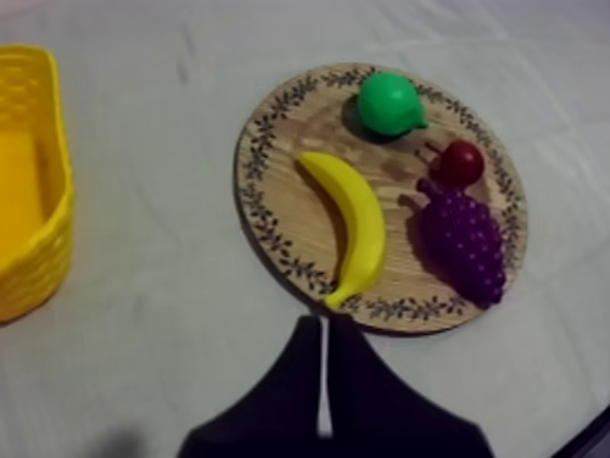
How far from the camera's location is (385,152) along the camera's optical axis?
1.658 feet

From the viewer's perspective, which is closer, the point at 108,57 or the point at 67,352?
the point at 67,352

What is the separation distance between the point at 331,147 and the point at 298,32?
18.9cm

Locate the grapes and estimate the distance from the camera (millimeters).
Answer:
[463, 238], 417 millimeters

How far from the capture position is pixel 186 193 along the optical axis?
438mm

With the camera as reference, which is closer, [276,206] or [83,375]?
[83,375]

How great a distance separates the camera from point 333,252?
43.5 centimetres

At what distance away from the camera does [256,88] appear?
513mm

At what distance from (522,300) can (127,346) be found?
0.391 metres

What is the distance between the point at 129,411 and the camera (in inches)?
13.37

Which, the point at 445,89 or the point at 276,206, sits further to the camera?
the point at 445,89

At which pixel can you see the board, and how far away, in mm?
[281,207], 442 mm

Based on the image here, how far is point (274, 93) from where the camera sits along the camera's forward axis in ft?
1.640

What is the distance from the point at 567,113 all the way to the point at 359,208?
0.439m

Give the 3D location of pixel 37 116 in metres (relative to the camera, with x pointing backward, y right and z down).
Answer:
(-0.409, -0.270, -0.114)

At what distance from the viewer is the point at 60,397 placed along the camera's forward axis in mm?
330

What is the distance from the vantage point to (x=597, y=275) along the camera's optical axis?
19.55 inches

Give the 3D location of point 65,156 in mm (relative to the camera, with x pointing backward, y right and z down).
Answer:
(-303, -172, -52)

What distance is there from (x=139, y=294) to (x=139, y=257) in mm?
34
